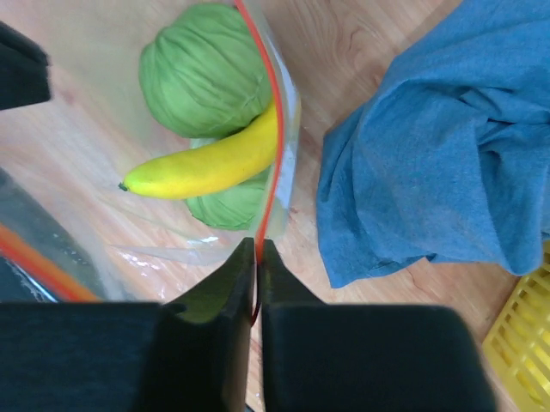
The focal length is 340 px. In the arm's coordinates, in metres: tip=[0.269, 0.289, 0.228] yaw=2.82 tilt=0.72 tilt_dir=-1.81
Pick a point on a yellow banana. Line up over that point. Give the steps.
Yellow banana: at (212, 167)
Where the gripper would land: (280, 192)
Gap right in the picture ~ -0.036 m
Gap up in the picture ~ 0.032 m
Picture right, in the arm's axes = (cos(yaw), sin(yaw)) = (cos(2.82), sin(2.82)) = (-0.949, 0.316)
Picture up, in the arm's axes = (-sin(yaw), cos(yaw)) = (-0.316, -0.949)
Move = gap right * picture right + gap up * picture up = -0.036 * (-0.949, 0.316) + 0.032 * (-0.316, -0.949) = (0.024, -0.042) m
Goal = tip + move = (0.269, 0.289) + (0.024, -0.042) = (0.293, 0.247) m
Length of the move = sqrt(0.024**2 + (-0.042)**2) = 0.048 m
Already lined up (within 0.02 m)? 0.048 >= 0.02, so no
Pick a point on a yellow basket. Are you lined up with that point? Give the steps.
Yellow basket: at (516, 345)
Where the gripper would land: (280, 192)
Gap right in the picture ~ 0.228 m
Gap up in the picture ~ -0.136 m
Picture right, in the arm's axes = (cos(yaw), sin(yaw)) = (cos(2.82), sin(2.82)) = (-0.949, 0.316)
Picture up, in the arm's axes = (-sin(yaw), cos(yaw)) = (-0.316, -0.949)
Move = gap right * picture right + gap up * picture up = 0.228 * (-0.949, 0.316) + (-0.136) * (-0.316, -0.949) = (-0.173, 0.201) m
Goal = tip + move = (0.269, 0.289) + (-0.173, 0.201) = (0.096, 0.490) m
Length of the move = sqrt((-0.173)**2 + 0.201**2) = 0.265 m
Lined up (within 0.02 m)? 0.265 >= 0.02, so no
